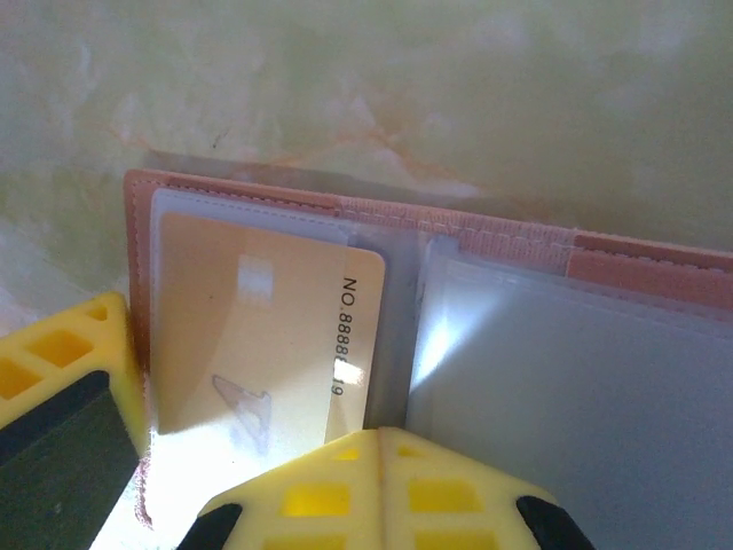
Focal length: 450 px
Say the depth of the card holder @ column 481, row 241.
3.2 inches
What is the distance between the camera and the point at column 203, row 342?
4.4 inches
From where the camera sits, does the point at column 452, row 439 lie nearer than the point at column 141, row 283?
Yes
